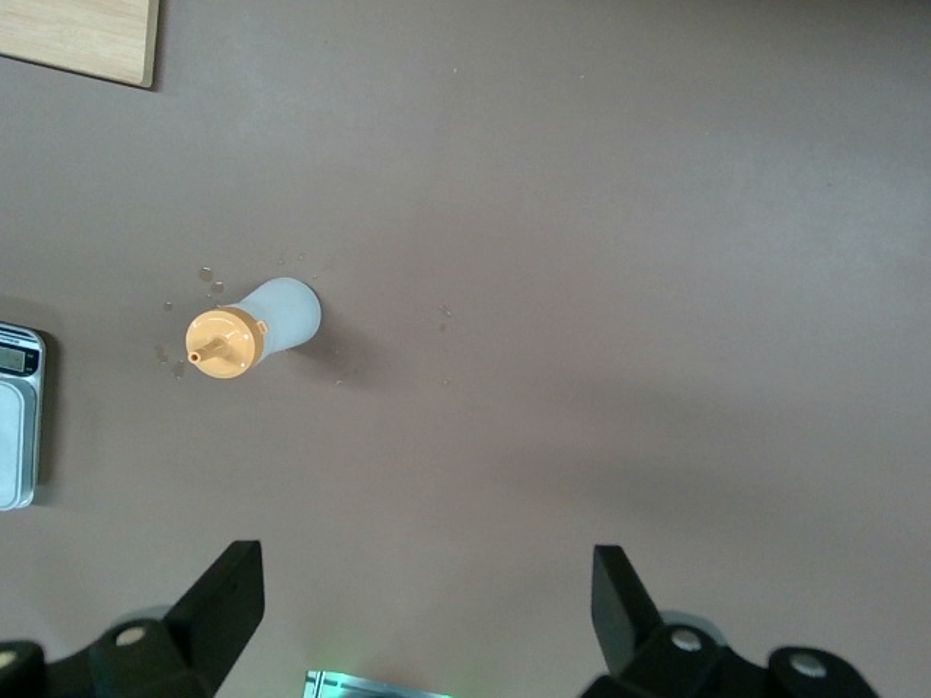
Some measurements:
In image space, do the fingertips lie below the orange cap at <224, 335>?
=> Yes.
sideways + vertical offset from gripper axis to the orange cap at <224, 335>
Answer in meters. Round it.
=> Left 0.17 m, then up 0.04 m.
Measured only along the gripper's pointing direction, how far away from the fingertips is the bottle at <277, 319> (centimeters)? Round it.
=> Approximately 32 cm.
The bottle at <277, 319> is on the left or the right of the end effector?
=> Left.
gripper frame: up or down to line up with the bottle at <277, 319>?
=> Up.
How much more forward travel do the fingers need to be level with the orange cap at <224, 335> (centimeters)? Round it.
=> Approximately 26 cm.
